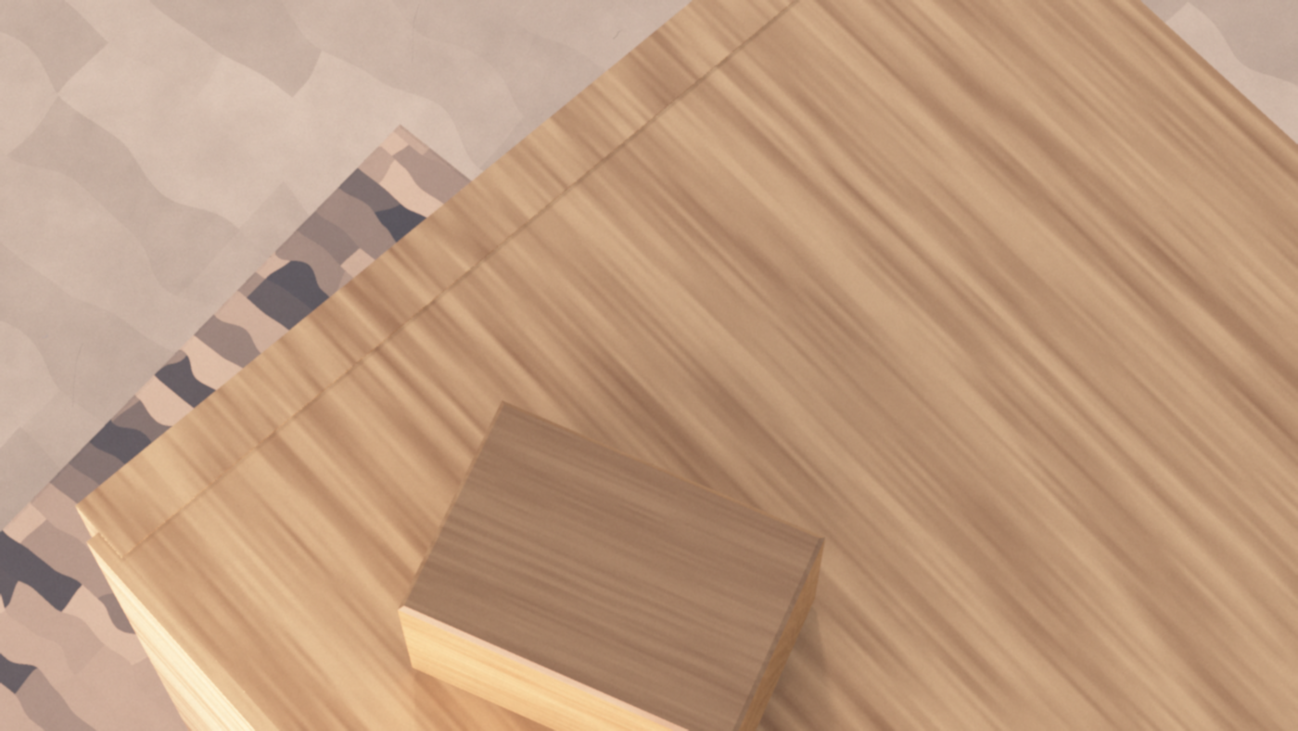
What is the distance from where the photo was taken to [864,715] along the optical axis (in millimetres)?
692

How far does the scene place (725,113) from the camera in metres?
0.746

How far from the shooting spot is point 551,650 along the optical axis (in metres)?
0.649

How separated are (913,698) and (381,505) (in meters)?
0.128

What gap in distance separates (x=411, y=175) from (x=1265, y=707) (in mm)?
750

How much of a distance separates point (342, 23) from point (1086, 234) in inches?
63.41

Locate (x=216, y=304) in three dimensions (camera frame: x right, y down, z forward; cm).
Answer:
(-30.8, -4.3, 221.4)

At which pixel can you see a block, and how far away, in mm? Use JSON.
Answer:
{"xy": [606, 588], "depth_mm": 654}

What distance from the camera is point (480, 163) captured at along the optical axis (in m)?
2.255

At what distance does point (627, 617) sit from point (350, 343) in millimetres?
113

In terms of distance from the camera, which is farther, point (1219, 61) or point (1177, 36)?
point (1219, 61)

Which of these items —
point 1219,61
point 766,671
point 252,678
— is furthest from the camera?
point 1219,61

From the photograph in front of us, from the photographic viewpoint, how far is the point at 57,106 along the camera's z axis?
2.271 metres

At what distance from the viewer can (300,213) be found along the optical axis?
88.19 inches

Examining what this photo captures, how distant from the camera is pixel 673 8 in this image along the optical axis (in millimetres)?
2300

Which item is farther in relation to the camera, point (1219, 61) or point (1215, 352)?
point (1219, 61)

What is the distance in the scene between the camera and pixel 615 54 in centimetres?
228.7

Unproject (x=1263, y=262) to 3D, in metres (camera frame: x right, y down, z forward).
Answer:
(0.144, -0.024, 0.732)
